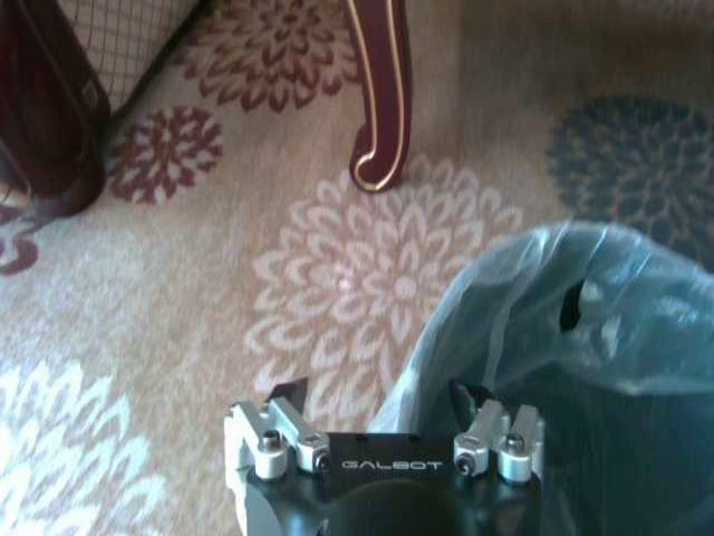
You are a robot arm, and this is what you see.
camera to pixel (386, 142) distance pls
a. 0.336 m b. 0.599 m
b
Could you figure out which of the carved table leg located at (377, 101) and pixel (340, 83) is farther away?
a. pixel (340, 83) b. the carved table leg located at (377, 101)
a
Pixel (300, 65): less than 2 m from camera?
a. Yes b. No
a
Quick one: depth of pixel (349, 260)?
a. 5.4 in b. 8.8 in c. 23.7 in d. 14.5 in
c
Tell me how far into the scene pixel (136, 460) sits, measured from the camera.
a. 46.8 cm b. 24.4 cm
a
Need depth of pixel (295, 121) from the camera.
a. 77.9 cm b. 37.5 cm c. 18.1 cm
a
